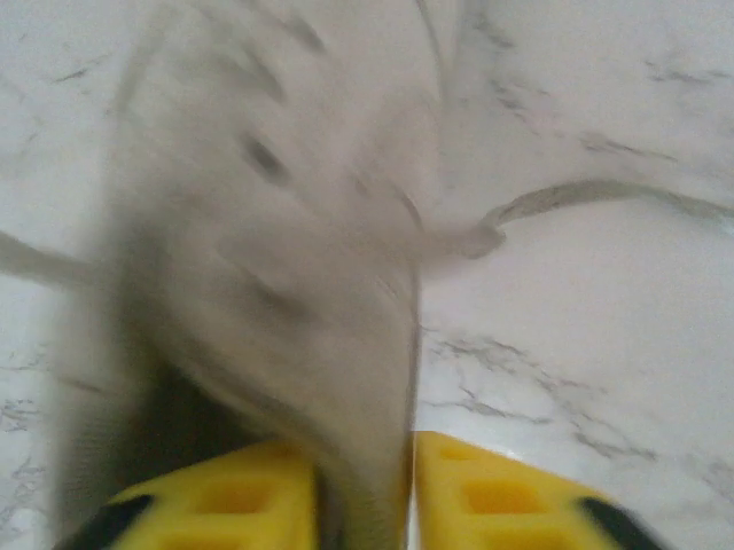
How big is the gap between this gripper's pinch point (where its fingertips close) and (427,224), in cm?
8.6

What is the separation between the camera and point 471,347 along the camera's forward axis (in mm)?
161

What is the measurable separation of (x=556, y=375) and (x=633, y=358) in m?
0.03

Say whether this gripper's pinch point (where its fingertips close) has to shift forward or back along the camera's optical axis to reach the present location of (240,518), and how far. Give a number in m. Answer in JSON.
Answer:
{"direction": "back", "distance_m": 0.033}

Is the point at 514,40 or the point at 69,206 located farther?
the point at 69,206

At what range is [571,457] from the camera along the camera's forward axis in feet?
0.54

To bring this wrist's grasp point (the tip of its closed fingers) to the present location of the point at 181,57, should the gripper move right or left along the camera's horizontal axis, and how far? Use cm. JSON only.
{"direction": "left", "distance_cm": 6.3}

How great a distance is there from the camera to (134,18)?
154 millimetres

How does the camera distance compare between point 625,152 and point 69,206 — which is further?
point 69,206

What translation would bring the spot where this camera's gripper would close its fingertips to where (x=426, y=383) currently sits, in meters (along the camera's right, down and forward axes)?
(0.021, 0.002, 0.072)

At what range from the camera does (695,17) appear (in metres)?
0.14

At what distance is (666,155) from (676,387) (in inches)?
3.15

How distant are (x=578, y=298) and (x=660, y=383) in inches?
1.67

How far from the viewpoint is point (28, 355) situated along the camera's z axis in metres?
0.18

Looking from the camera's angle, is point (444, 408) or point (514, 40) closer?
point (514, 40)

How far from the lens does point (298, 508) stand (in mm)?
67

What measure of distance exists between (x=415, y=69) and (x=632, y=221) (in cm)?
8.8

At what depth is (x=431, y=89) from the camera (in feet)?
0.49

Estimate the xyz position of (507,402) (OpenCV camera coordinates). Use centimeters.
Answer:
(5.1, 4.5, 16.3)

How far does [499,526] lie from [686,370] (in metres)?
0.14

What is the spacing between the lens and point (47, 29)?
15.8 cm

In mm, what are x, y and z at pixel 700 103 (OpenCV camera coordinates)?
(106, -56, 142)

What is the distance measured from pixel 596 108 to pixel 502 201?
1.63 inches

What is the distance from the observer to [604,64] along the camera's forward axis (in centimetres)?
14.3

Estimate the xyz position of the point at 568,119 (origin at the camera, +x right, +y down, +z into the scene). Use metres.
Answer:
(0.066, -0.052, 0.146)
